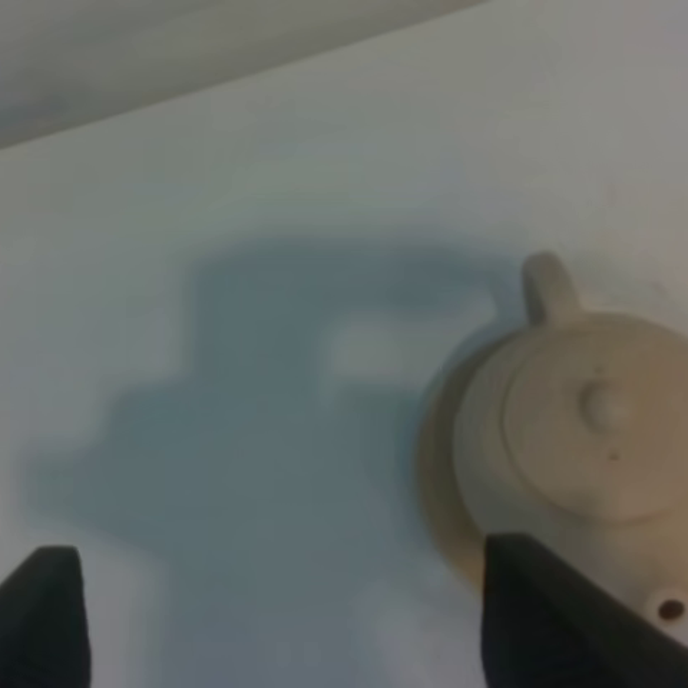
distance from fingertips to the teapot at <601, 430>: 16.4 cm
